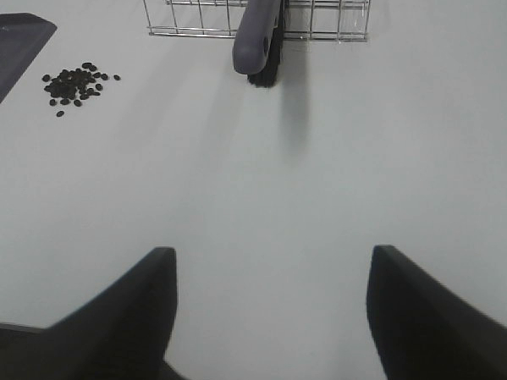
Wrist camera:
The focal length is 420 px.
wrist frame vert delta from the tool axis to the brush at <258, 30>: up by 5.2 cm
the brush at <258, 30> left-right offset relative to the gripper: left by 0.5 cm
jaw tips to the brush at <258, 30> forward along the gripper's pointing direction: 27.4 cm
